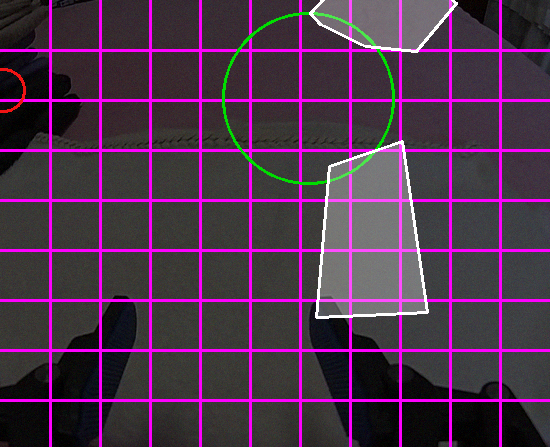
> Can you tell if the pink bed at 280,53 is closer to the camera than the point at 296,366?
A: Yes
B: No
B
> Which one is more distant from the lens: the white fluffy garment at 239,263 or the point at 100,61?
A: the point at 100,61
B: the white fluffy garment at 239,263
A
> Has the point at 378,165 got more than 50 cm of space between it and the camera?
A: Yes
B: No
B
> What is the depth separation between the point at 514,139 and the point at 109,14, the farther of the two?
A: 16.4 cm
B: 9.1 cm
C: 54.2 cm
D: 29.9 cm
C
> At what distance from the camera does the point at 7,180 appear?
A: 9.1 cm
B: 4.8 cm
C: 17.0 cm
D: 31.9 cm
D
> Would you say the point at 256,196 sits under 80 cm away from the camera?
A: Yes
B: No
A
